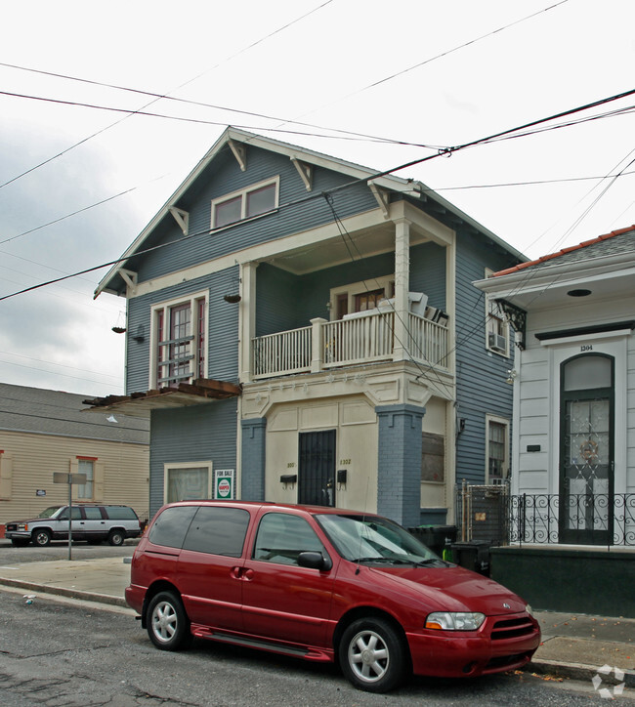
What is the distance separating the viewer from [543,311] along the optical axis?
1203 centimetres

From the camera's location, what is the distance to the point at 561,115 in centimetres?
923

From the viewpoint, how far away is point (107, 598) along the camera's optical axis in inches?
487

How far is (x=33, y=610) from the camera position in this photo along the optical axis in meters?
11.4

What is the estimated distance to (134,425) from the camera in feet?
125

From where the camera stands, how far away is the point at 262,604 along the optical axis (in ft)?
24.7

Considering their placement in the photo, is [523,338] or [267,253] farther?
[267,253]

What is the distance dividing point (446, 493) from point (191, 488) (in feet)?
21.6

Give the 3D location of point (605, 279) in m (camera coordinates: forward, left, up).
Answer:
(10.70, -3.92, 1.00)

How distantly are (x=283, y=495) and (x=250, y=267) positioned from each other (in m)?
5.22

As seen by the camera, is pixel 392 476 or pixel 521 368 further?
pixel 392 476

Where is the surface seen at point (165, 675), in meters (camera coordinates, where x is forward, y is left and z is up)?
(7.23, 1.40, -2.96)

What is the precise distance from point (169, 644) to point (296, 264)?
11.6 meters

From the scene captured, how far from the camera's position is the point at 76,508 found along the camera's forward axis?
27859 mm

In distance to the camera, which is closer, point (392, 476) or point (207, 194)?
point (392, 476)

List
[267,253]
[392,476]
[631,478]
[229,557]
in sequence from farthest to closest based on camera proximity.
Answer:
[267,253] > [392,476] > [631,478] > [229,557]

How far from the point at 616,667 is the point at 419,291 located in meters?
10.3

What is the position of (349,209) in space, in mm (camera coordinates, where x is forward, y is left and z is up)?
(16094, -650, 2951)

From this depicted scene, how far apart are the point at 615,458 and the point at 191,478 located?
10.9 m

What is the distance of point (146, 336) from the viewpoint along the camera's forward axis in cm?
2041

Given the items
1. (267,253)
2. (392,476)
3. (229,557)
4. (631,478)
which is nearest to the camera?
(229,557)

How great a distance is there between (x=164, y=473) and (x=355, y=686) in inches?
532

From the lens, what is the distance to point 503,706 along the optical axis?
6.34 meters
